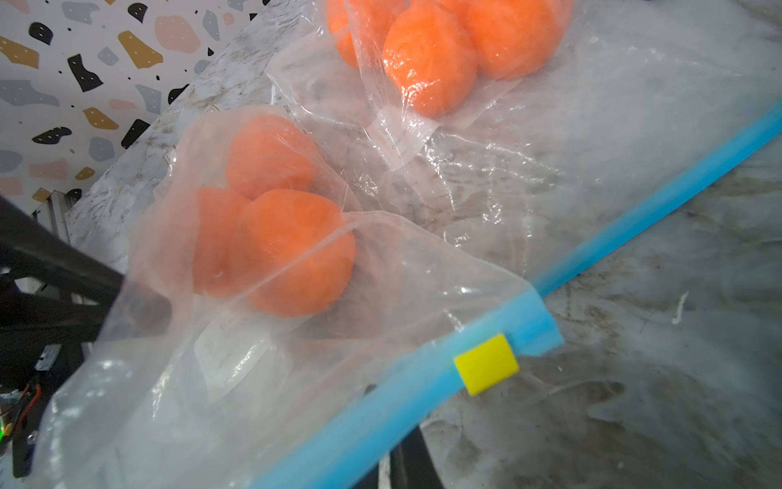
Q: What's the approach distance from the fingertips to the orange at [430, 62], in mm? Number only.
A: 147
Q: What lateral correction lines the TCP up with the orange at [430, 62], in mm?
A: 28 right
